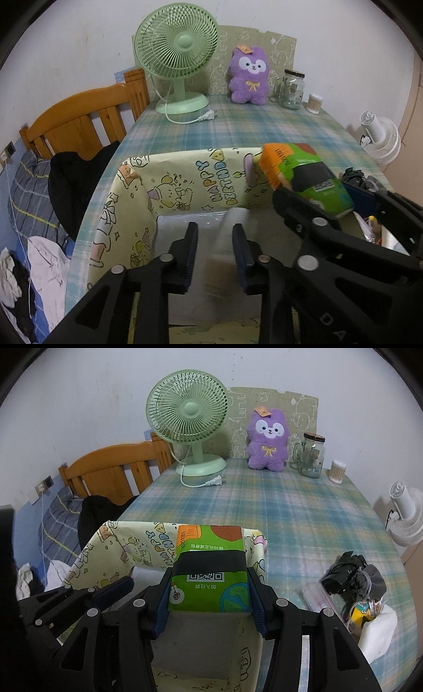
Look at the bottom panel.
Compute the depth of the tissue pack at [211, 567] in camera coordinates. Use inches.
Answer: approx. 4.1 in
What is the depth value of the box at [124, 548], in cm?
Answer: approx. 21.2 cm
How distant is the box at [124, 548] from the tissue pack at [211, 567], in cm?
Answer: approx. 16.6 cm
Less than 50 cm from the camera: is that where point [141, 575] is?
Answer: yes
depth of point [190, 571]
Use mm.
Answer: approx. 101 mm
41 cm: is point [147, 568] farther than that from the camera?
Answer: no
